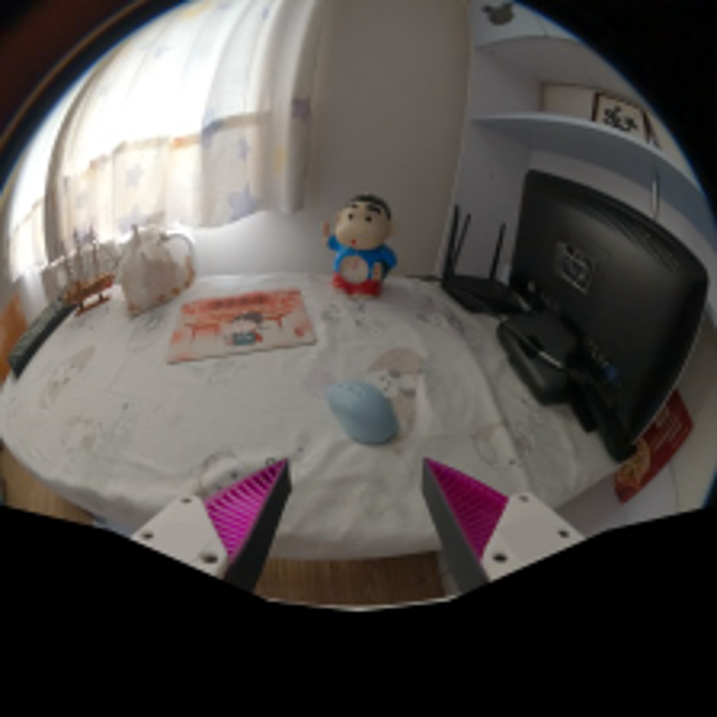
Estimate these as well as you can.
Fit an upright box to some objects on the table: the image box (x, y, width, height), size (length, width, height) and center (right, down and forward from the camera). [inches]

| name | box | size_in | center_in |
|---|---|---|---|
| light blue computer mouse | [326, 381, 74, 64] | [3.6, 2.1, 1.3] | [0.1, 2.6, 13.3] |

